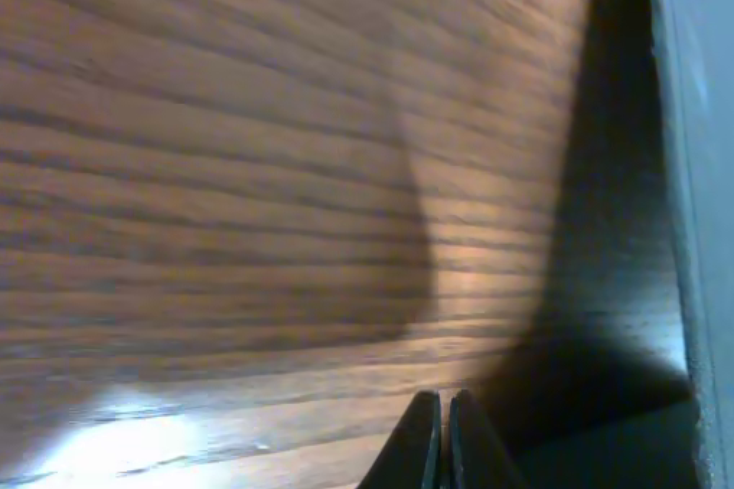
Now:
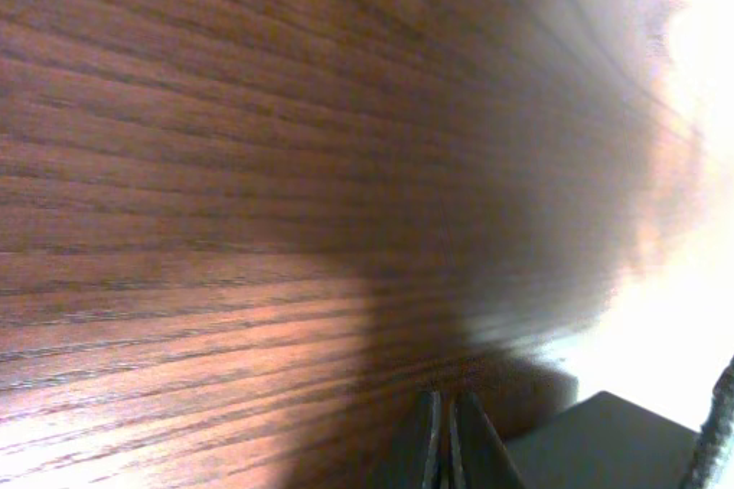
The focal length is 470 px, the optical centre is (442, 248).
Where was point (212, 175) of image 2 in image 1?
[423, 68]
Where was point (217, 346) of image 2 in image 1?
[395, 258]
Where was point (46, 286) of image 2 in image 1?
[265, 159]
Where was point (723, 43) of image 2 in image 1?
out of view
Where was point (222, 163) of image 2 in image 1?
[434, 57]
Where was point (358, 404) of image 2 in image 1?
[504, 350]
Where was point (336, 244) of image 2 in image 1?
[517, 171]
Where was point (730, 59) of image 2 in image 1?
out of view
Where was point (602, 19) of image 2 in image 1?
out of view
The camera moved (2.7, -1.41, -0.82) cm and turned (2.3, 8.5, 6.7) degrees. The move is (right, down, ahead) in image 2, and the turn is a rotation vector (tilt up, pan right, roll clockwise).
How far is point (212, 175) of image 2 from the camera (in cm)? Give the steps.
In image 1: (423, 68)
Lens distortion: small
Corrected for the turn = (423, 68) rotated by (-2.3, -8.5, -6.7) degrees = (333, 93)
Parallax in x = 333 - 212 = 121 px
Pixels from centre = 333 - 442 = -109 px
Depth = (focal length * move right - pixels from centre * move ahead) / parallax = (470 * 2.7 - (-109) * (-0.82)) / 121 = (1269 - 89.38) / 121 = 1179.62 / 121 = 9.7 cm
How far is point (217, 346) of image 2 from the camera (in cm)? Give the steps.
In image 1: (395, 258)
Lens distortion: small
Corrected for the turn = (395, 258) rotated by (-2.3, -8.5, -6.7) degrees = (326, 287)
Parallax in x = 326 - 217 = 109 px
Pixels from centre = 326 - 442 = -116 px
Depth = (focal length * move right - pixels from centre * move ahead) / parallax = (470 * 2.7 - (-116) * (-0.82)) / 109 = (1269 - 95.12) / 109 = 1173.88 / 109 = 10.8 cm
